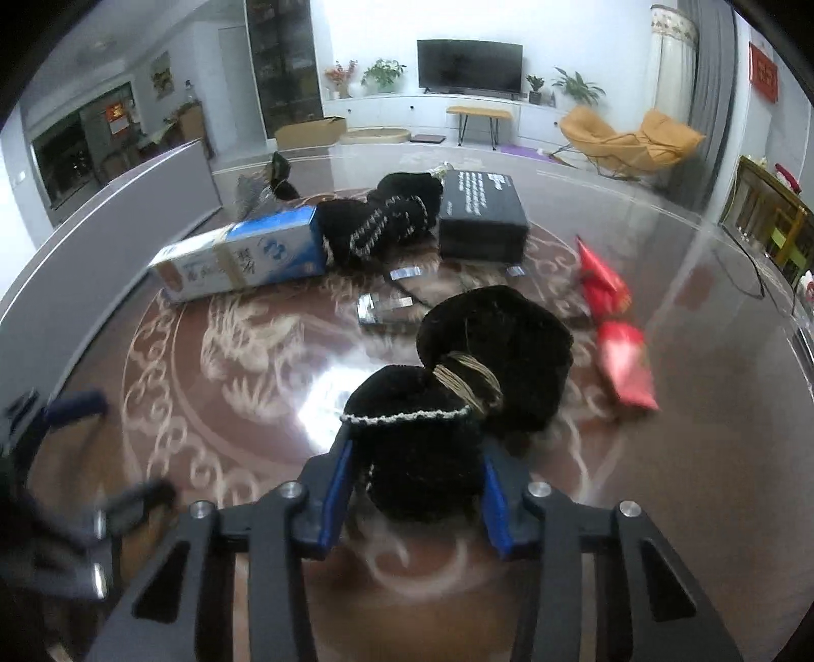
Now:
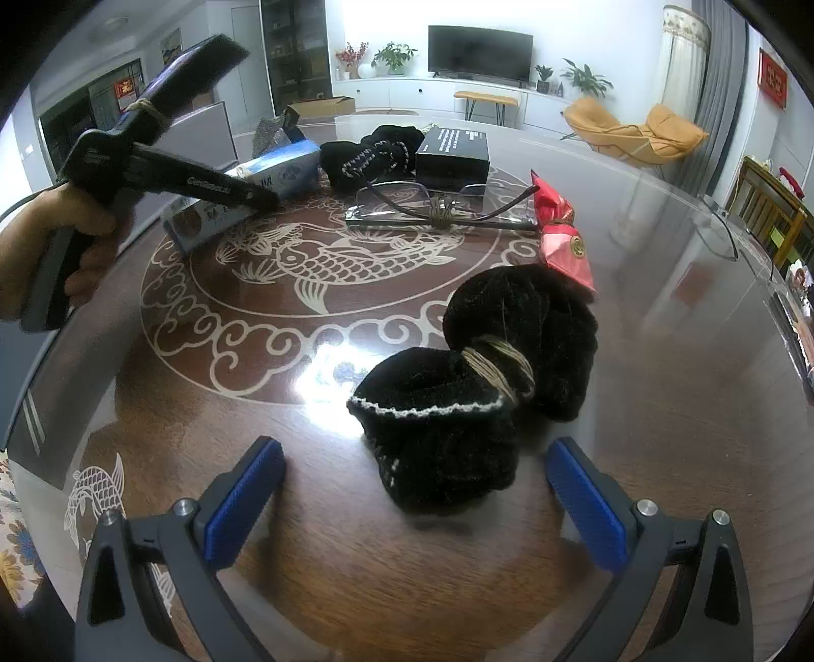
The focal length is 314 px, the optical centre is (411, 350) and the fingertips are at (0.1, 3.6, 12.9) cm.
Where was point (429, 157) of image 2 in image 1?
[456, 222]
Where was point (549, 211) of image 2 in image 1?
[603, 295]
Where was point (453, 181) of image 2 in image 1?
[483, 247]
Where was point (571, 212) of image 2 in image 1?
[628, 298]
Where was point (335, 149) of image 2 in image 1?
[339, 211]
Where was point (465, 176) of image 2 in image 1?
[498, 242]
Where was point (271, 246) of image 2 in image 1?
[267, 354]
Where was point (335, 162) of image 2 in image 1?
[338, 228]
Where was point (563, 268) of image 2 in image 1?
[631, 390]
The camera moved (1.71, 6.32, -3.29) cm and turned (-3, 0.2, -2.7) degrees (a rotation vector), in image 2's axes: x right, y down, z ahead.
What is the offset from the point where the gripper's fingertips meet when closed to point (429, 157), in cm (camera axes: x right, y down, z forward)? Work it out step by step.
In image 1: (456, 222)
Lens distortion: too large to triangulate
Depth by eye ≈ 21.1 cm
Right of the camera ≈ 1.4 cm
Down from the camera ≈ -15.1 cm
Offset = (right, down, depth) − fingertips = (1.4, -15.1, 21.1) − (0.1, 3.6, 12.9) = (1.3, -18.7, 8.2) cm
If I closed now, would that point be between the fingertips? no
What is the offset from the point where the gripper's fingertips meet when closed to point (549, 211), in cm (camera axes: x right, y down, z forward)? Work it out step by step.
In image 1: (603, 295)
Lens distortion: too large to triangulate
Depth by eye ≈ 18.9 cm
Right of the camera ≈ 9.7 cm
Down from the camera ≈ -9.8 cm
Offset = (right, down, depth) − fingertips = (9.7, -9.8, 18.9) − (0.1, 3.6, 12.9) = (9.6, -13.4, 6.0) cm
If I closed now, would that point be between the fingertips? no
